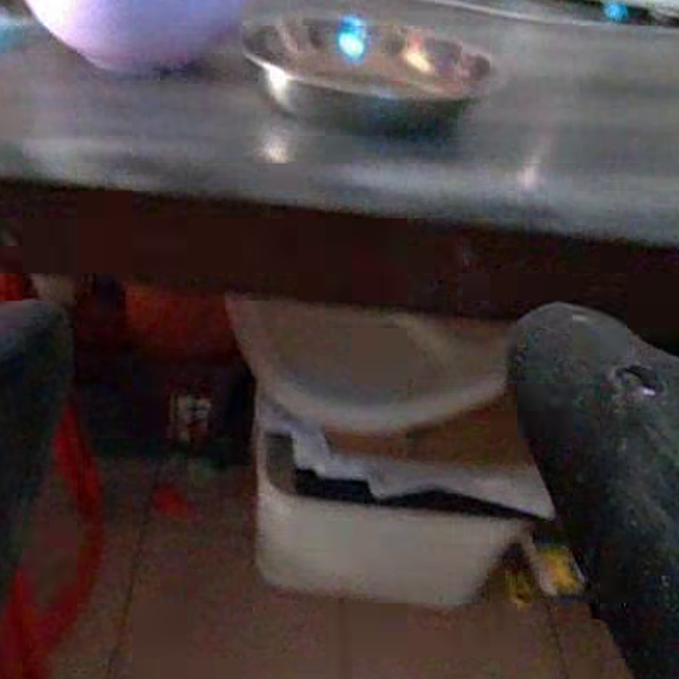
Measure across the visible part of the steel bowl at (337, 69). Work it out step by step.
Real size ≈ 12.7 cm
Endpoints: (247, 54), (484, 95)
Apparent size = sqrt((484 - 247)^2 + (95 - 54)^2) = 241 px
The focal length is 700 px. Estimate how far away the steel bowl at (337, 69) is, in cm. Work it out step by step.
Distance = focal length * real size / apparent size = 700 * 12.7 / 241 = 36.9 cm
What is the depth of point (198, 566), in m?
0.94
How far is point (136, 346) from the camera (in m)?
0.98
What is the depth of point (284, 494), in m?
0.82
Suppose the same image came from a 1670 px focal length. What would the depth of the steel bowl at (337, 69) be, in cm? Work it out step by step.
Distance = focal length * real size / apparent size = 1670 * 12.7 / 241 = 88.0 cm
